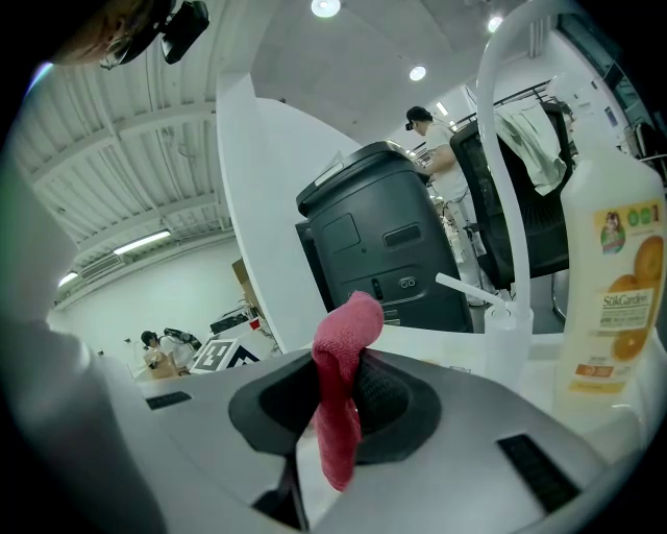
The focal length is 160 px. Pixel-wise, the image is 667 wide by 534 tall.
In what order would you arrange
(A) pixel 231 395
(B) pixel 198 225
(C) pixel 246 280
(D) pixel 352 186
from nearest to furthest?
(A) pixel 231 395
(D) pixel 352 186
(C) pixel 246 280
(B) pixel 198 225

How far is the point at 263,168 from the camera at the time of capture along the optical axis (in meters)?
0.65

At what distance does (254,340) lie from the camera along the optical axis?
808mm

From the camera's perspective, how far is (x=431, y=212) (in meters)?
0.49

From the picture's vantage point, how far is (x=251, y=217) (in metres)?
0.60

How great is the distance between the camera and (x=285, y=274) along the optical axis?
652 millimetres

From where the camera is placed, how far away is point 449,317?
484mm

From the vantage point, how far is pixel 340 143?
8.244ft

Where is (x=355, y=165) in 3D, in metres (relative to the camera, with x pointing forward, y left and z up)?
(0.488, -0.067, 0.367)

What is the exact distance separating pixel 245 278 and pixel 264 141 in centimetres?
142.8

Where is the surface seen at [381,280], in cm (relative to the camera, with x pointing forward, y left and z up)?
(58.0, -17.0, -3.5)

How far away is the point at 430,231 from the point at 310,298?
554 millimetres

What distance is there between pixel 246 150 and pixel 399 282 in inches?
36.43

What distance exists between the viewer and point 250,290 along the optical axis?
1707 mm

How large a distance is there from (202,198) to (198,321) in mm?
2845

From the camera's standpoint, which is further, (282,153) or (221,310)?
(221,310)

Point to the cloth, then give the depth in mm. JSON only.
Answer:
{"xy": [340, 344], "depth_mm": 90}

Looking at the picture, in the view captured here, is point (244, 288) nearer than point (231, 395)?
No
